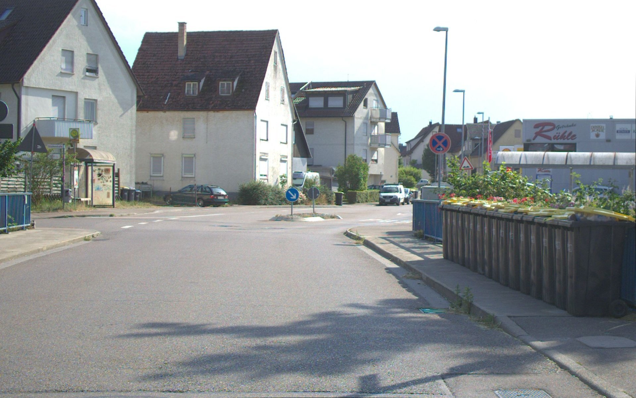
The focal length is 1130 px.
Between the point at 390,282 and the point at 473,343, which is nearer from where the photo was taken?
the point at 473,343

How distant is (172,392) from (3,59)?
5742 centimetres

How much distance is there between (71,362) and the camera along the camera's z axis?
9602 mm

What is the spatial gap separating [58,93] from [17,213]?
3494cm

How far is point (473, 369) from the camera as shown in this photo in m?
9.46

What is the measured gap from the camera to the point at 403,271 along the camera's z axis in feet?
64.3

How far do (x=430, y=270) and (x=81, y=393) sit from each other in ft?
35.8

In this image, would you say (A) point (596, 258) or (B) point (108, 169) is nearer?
(A) point (596, 258)

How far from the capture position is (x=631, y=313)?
11.8 metres

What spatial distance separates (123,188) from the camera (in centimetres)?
5438

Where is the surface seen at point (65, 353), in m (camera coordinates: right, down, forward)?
(-2.20, 1.38, 9.96)

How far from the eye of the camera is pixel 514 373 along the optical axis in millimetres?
9277

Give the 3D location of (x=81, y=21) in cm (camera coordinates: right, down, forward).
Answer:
(-1312, -968, 6366)

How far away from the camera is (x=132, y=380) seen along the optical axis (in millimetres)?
8763

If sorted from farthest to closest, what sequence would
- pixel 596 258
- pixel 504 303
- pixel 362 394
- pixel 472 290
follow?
pixel 472 290 → pixel 504 303 → pixel 596 258 → pixel 362 394

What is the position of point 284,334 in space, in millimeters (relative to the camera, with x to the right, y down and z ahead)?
(-312, 1368, 11213)

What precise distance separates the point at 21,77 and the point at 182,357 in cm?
5344

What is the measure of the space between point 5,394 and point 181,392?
1270 mm

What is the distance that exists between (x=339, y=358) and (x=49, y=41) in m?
54.8

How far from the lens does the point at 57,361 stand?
31.4 ft

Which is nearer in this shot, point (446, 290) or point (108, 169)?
point (446, 290)

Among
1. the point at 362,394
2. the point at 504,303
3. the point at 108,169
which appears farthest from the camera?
the point at 108,169

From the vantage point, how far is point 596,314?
11924 mm
